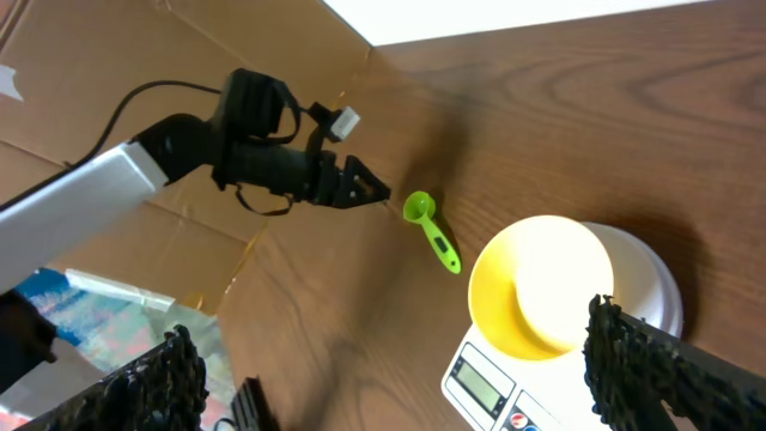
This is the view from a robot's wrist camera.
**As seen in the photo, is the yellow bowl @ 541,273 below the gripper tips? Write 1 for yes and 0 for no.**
0.

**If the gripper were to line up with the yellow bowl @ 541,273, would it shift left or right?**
Right.

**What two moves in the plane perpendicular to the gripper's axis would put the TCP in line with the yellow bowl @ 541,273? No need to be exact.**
14 cm to the right / 12 cm down.

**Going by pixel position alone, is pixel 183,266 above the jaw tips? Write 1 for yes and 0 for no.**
1.

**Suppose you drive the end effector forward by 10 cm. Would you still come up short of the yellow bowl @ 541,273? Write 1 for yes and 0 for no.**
1

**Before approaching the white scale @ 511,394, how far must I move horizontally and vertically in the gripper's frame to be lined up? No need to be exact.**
12 cm to the right / 22 cm down.

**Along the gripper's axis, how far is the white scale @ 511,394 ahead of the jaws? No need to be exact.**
17 cm.

